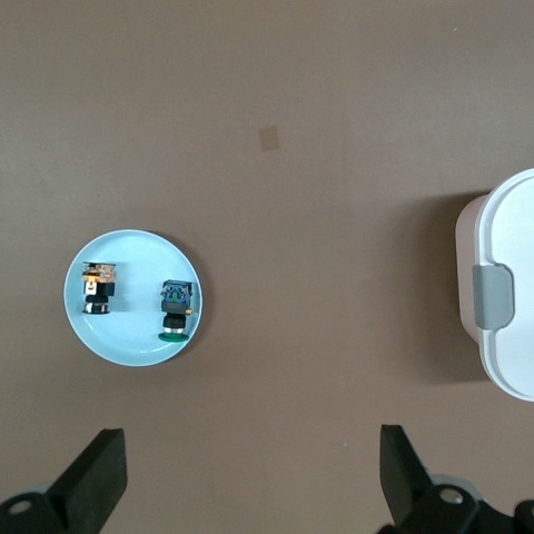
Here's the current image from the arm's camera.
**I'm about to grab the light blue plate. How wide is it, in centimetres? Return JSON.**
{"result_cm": 18.4}

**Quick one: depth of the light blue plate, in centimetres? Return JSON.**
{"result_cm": 59.2}

